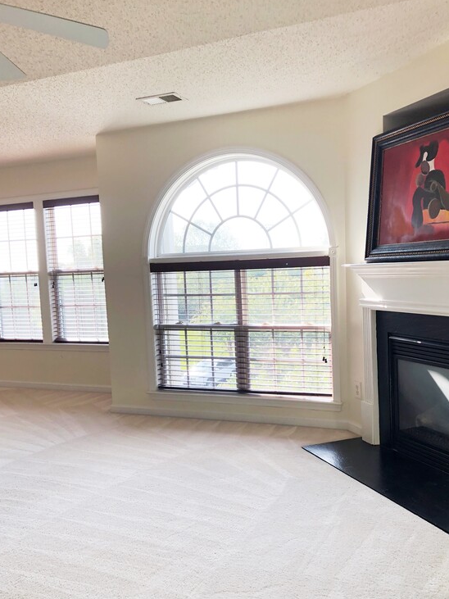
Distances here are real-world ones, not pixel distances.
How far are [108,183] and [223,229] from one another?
1227mm

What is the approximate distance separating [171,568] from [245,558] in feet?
1.17

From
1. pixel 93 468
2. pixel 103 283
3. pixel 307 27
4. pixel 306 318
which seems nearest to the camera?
pixel 307 27

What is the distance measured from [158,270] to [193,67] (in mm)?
2046

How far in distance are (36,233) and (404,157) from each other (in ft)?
14.7

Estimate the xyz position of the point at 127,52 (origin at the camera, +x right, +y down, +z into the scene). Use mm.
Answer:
(-510, -1295, 2910)

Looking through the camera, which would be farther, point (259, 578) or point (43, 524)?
point (43, 524)

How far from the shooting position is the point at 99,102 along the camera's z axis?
13.7 ft

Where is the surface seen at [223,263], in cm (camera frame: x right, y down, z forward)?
(-1, -32, 487)

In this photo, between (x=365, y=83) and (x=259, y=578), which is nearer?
(x=259, y=578)

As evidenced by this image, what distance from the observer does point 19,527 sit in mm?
3041

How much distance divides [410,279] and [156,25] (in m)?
2.14

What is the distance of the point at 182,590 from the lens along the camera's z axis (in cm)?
235

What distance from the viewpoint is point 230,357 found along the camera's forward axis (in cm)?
492

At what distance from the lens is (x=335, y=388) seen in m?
4.44

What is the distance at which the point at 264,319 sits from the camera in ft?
15.6

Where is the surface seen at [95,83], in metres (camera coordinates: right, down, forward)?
(-0.87, -1.46, 3.74)

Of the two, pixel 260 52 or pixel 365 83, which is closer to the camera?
pixel 260 52

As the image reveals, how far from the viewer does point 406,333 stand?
3.76 meters

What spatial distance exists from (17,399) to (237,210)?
3.42 metres

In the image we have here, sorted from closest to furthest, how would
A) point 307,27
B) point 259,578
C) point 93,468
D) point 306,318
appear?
1. point 259,578
2. point 307,27
3. point 93,468
4. point 306,318

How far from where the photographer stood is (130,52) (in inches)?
115

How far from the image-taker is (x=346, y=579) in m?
2.37
